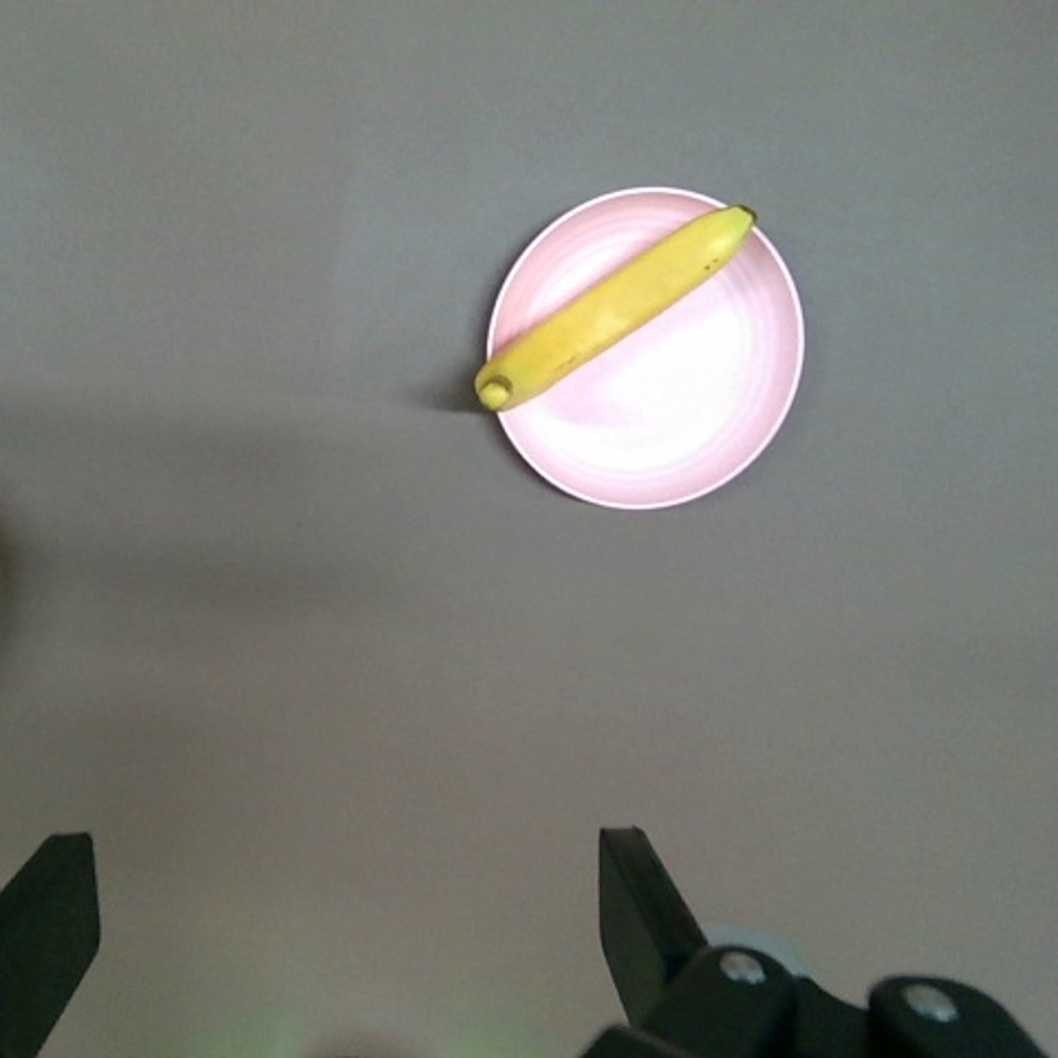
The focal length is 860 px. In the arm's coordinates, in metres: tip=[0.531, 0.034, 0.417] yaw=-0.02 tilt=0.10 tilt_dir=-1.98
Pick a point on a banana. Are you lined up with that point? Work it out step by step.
Banana: at (675, 265)
Spot straight below the gripper: (404, 491)
Offset right in the image ≈ 0.159 m
Offset up in the image ≈ 0.139 m
Image right, in the arm's axes = (cos(yaw), sin(yaw)) = (cos(-0.02), sin(-0.02)) = (1.000, -0.020)
Image up, in the arm's axes = (-sin(yaw), cos(yaw)) = (0.020, 1.000)
Move = offset right × image right + offset up × image up = 0.159 × (1.000, -0.020) + 0.139 × (0.020, 1.000) = (0.162, 0.136) m
Target = tip + move = (0.531, 0.034) + (0.162, 0.136) = (0.693, 0.170) m
Length of the move = √(0.162² + 0.136²) = 0.212 m
Lined up (within 0.02 m)? 0.212 ≥ 0.02, so no
